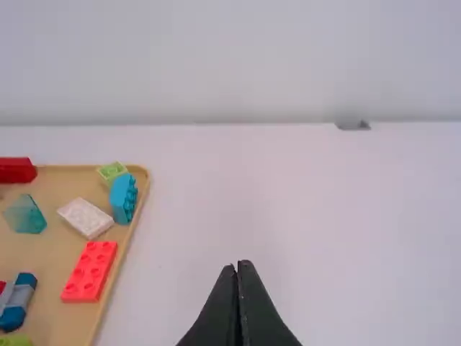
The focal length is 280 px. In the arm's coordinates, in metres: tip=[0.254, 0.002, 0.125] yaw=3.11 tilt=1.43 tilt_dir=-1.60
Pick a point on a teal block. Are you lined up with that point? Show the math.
Teal block: at (23, 215)
Spot straight below the gripper: below the image
Gap right in the image ≈ -0.239 m
Gap up in the image ≈ 0.173 m
Image right, in the arm's axes = (cos(yaw), sin(yaw)) = (cos(3.11), sin(3.11)) = (-1.000, 0.032)
Image up, in the arm's axes = (-sin(yaw), cos(yaw)) = (-0.032, -1.000)
Move = gap right · image right + gap up · image up = -0.239 · (-1.000, 0.032) + 0.173 · (-0.032, -1.000) = (0.233, -0.181) m
Goal = tip + move = (0.254, 0.002) + (0.233, -0.181) = (0.487, -0.179) m
Distance to move = √(0.233² + (-0.181)²) = 0.295 m
Lined up (within 0.02 m)? 0.295 ≥ 0.02, so no
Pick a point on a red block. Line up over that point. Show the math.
Red block: at (16, 169)
Spot straight below the gripper: below the image
Gap right in the image ≈ -0.302 m
Gap up in the image ≈ 0.262 m
Image right, in the arm's axes = (cos(yaw), sin(yaw)) = (cos(3.11), sin(3.11)) = (-1.000, 0.032)
Image up, in the arm's axes = (-sin(yaw), cos(yaw)) = (-0.032, -1.000)
Move = gap right · image right + gap up · image up = -0.302 · (-1.000, 0.032) + 0.262 · (-0.032, -1.000) = (0.294, -0.272) m
Goal = tip + move = (0.254, 0.002) + (0.294, -0.272) = (0.548, -0.270) m
Distance to move = √(0.294² + (-0.272)²) = 0.401 m
Lined up before moving (within 0.02 m)? 0.401 ≥ 0.02, so no
